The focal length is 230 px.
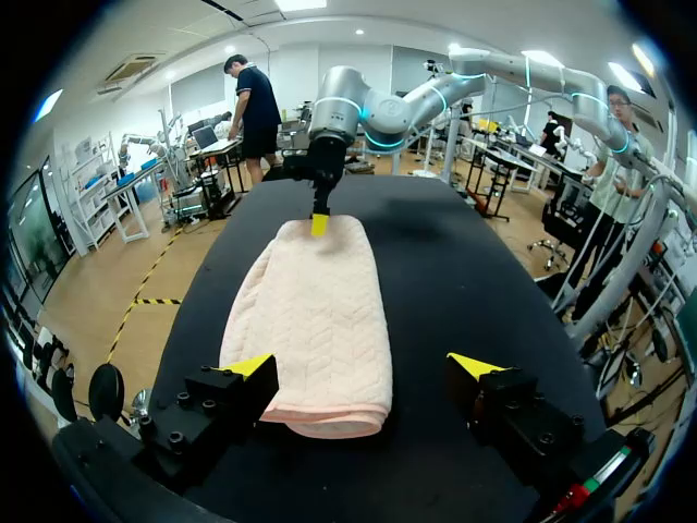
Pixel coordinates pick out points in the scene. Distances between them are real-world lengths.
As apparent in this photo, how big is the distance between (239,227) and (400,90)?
4161 mm

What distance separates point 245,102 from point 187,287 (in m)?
1.390

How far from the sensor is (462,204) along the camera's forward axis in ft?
2.036

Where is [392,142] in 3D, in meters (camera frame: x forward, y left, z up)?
(0.440, -0.075, 0.275)

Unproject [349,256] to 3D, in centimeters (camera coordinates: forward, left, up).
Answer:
(37.1, 1.4, 2.1)

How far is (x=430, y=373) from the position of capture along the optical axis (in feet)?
0.840

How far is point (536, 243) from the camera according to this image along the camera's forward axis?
1.757 metres

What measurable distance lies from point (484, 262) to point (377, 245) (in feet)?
0.728

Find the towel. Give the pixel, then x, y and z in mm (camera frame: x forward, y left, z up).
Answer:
(317,316), at (288, 51, -60)

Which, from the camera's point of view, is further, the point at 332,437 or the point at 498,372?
the point at 332,437

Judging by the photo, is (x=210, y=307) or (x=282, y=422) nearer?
(x=282, y=422)

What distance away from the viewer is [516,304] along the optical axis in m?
0.337

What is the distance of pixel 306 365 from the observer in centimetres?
23.1

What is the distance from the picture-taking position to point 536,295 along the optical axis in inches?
13.85

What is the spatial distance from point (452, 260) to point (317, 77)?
3775 mm

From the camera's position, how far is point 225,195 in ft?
6.574

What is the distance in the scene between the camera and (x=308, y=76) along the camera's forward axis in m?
2.591
